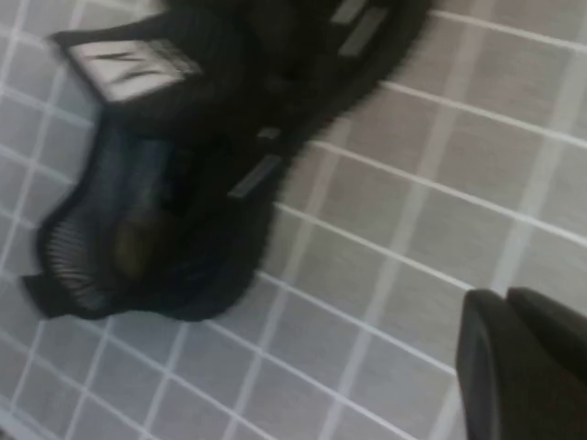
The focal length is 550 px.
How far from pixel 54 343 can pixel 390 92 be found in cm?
26.0

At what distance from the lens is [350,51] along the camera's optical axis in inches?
11.31

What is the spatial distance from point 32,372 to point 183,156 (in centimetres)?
19.5

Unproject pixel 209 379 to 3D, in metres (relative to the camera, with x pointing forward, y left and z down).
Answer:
(0.314, 0.048, 0.091)

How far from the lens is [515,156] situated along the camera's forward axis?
0.263 metres

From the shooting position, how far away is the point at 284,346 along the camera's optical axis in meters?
0.299

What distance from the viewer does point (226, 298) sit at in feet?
1.000

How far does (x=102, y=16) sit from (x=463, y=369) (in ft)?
1.103

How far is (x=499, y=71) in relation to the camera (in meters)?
0.268

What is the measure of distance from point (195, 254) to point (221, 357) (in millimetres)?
66

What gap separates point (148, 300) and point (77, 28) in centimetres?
20.1

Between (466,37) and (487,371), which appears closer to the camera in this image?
(487,371)

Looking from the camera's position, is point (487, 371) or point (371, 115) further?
point (371, 115)

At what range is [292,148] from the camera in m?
0.297

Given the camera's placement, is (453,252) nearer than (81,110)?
Yes

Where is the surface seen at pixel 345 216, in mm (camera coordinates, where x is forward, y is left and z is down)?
(291, -27, -2)

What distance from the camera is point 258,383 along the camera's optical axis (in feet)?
0.994

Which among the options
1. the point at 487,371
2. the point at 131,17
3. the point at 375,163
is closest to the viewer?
the point at 487,371

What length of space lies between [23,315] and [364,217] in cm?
24.0

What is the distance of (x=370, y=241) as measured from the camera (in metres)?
0.285

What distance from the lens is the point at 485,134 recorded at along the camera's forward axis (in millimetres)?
268

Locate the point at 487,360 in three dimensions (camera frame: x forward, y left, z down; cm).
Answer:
(9.3, -3.2, 2.3)

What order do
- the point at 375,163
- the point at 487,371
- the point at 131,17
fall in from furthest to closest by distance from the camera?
the point at 131,17 > the point at 375,163 > the point at 487,371
